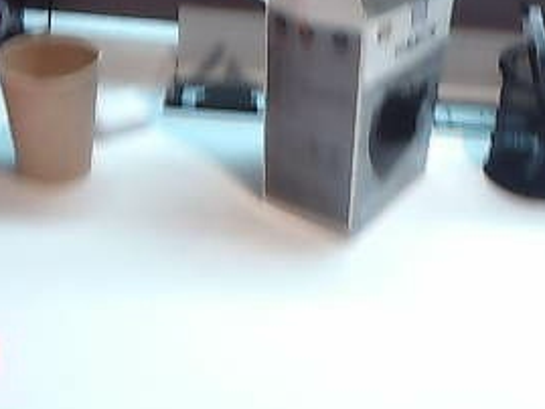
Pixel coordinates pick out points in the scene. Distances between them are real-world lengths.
Prompt: What is the direct line distance between the spot at 213,146 and the spot at 215,165? Reply in plain English.
Response: They're about 2.6 cm apart.

Prompt: What is the direct line distance between the spot at 317,65 and the spot at 47,209? Reply in plain English.
Response: They're about 22.6 cm apart.

Prompt: What is the direct line distance between the spot at 144,19 and the spot at 335,185? Reply in plain English.
Response: They're about 35.2 cm apart.

Prompt: Taking 50 cm as the threshold, is the spot at 144,19 beyond it from the camera? Write 1 for yes and 0 for no.
Response: 1

Prompt: Can you tell if the spot at 335,185 is more than 31 cm away from the camera? Write 1 for yes and 0 for no.
Response: 1

